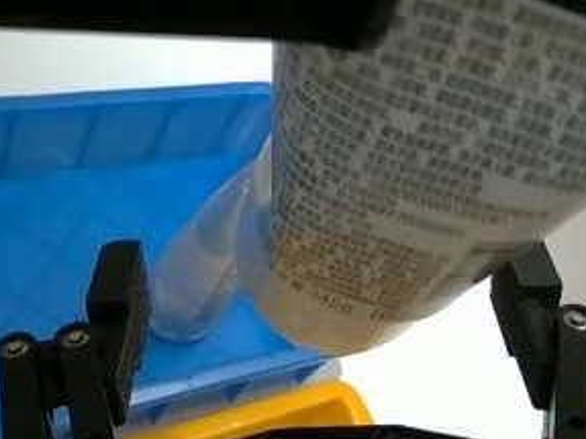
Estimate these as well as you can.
I'm trying to figure out how much farther back point (254, 329) is than point (188, 299). Any idea in m? Return JSON. -> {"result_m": 0.063}
Depth estimate for point (509, 50), please. In m, please. Return JSON. -> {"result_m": 0.092}
Guess how far point (141, 96) is from the lens. In m, please. Return JSON. -> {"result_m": 0.451}
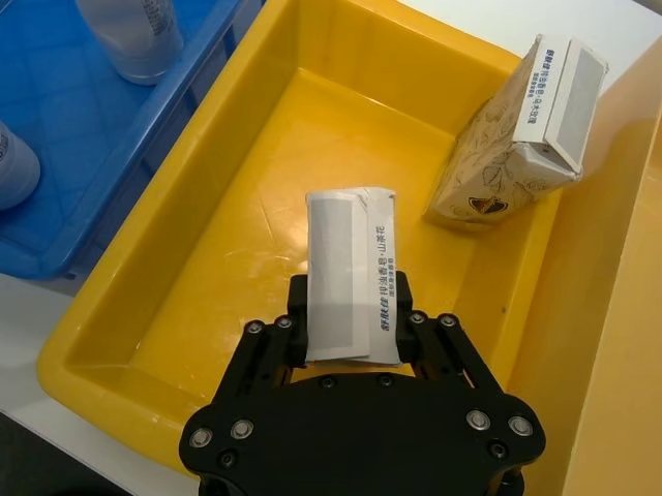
I'm trying to figure out how much farther back the tray seen at (259, 206) is than point (257, 66). Any idea in m? Return JSON. -> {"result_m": 0.037}
Depth estimate for point (221, 276), please. In m, please. Return JSON. -> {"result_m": 0.234}
Guess how far point (248, 279) is from the lens. In m, please. Return JSON. -> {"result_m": 0.236}
